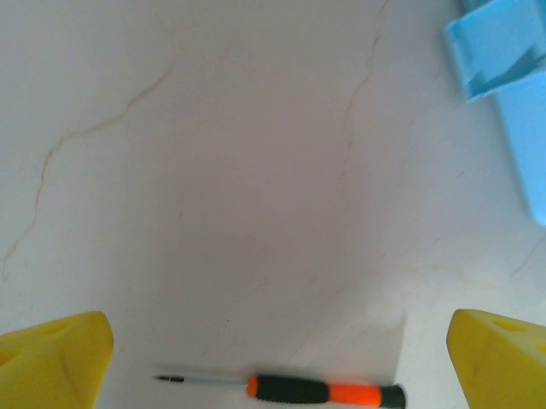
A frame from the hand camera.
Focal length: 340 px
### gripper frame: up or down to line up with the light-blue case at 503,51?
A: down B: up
B

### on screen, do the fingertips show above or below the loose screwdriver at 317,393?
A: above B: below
A

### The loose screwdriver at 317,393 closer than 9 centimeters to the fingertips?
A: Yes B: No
B

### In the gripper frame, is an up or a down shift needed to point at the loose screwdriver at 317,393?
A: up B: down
B

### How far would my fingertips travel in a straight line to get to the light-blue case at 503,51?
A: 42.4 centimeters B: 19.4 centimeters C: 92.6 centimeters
B

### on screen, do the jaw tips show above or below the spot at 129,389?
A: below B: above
B

